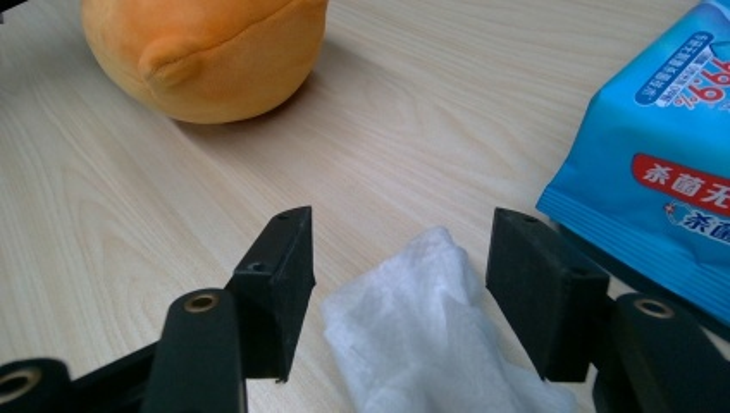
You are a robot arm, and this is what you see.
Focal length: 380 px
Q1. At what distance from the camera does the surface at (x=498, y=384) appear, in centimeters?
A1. about 11.5cm

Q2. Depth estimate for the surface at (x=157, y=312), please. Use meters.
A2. about 0.173m

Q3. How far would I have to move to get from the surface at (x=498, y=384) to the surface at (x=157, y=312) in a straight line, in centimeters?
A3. about 15.0cm

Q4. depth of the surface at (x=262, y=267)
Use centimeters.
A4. about 7.3cm

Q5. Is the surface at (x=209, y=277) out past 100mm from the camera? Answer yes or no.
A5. yes

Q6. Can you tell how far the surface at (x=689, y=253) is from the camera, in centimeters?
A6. about 12.1cm

